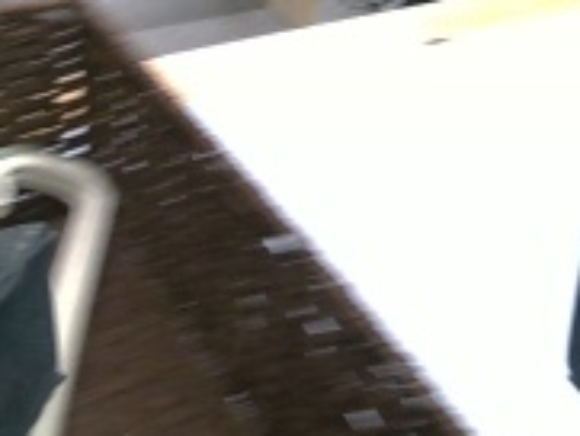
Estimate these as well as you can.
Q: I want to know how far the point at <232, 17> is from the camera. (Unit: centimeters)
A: 188 cm
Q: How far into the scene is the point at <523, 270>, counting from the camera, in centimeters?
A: 40 cm
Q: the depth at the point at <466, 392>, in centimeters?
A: 33 cm
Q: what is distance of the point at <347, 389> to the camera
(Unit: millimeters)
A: 212 mm
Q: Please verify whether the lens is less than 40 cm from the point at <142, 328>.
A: yes
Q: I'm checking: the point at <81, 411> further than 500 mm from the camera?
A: no
